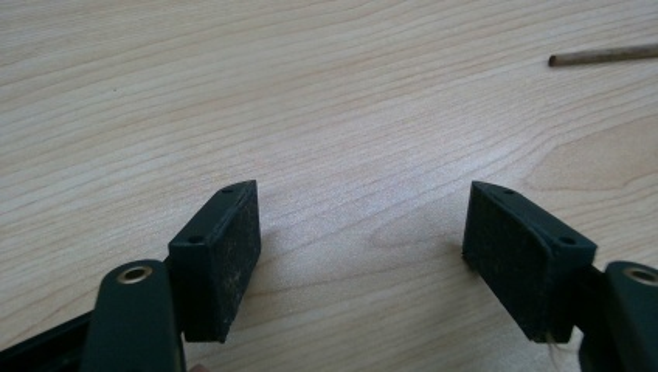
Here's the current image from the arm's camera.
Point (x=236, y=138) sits 14.4 cm from the camera.
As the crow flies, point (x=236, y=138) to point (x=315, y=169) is 3.7 cm.
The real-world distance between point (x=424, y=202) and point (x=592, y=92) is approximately 10.5 cm.
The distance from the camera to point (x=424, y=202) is 13.5 cm.
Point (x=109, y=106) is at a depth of 14.3 cm.
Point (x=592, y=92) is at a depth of 16.0 cm.
